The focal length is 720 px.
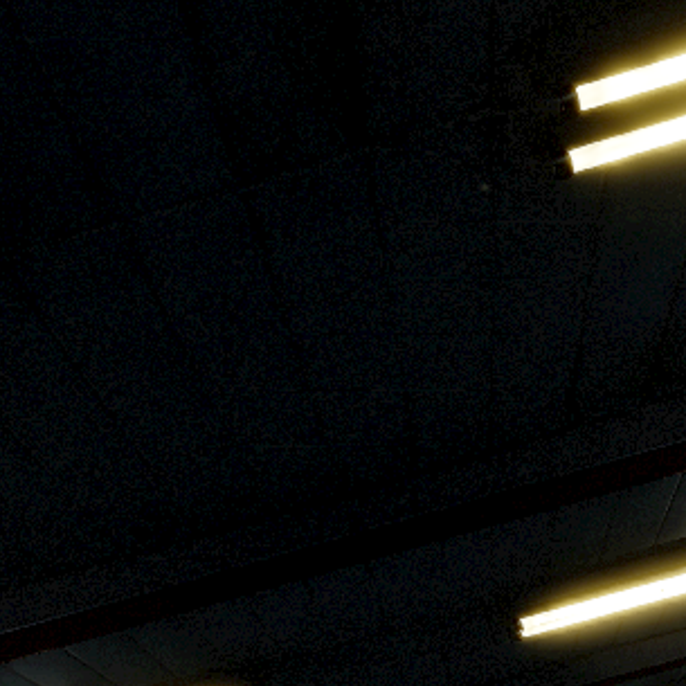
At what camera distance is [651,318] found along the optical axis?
2710 millimetres

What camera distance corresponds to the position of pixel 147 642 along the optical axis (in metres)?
3.86

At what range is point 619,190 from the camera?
7.14ft

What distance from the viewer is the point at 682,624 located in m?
5.99

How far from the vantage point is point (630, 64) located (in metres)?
1.71

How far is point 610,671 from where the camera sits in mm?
5961

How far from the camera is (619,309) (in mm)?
2622

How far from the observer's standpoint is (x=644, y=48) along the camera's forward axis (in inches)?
66.4

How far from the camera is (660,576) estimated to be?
458 cm

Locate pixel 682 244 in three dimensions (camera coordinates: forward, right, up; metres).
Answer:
(2.44, 1.08, 0.33)
